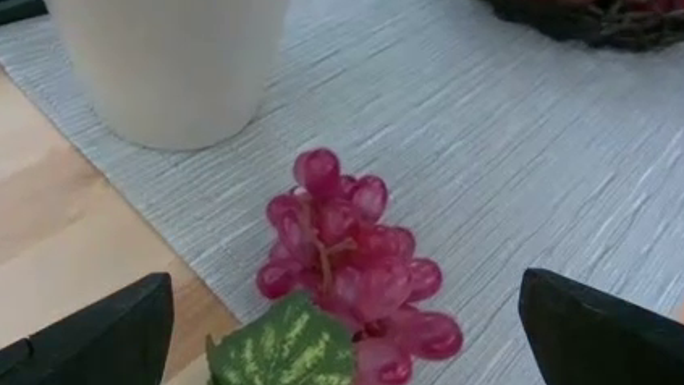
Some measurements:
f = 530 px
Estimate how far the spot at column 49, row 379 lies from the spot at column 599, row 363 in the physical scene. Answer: 81 mm
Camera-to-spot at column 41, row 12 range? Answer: Close to 303 mm.
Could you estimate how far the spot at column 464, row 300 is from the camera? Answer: 249 mm, roughly.
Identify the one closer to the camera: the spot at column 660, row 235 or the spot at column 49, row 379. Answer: The nearer one is the spot at column 49, row 379.
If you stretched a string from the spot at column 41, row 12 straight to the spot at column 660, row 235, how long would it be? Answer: My estimate is 380 mm.
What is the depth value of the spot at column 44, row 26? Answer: Approximately 301 mm.
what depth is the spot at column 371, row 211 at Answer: 217 mm or so.
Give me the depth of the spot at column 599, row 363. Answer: 86 mm or so.
